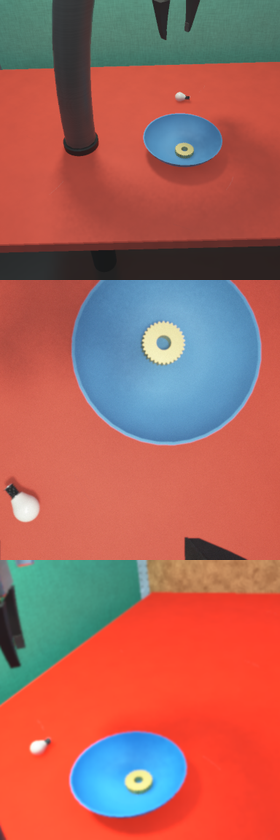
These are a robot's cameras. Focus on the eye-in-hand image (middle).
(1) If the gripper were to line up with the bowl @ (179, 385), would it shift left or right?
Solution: Right
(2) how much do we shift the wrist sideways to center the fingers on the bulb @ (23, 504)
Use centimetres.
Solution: 7.1 cm left
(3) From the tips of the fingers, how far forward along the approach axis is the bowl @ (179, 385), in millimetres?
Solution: 235 mm
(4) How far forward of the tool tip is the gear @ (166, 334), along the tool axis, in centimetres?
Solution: 22.3 cm
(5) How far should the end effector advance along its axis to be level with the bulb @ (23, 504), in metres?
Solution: 0.209 m
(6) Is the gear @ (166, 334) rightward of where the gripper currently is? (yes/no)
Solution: Yes
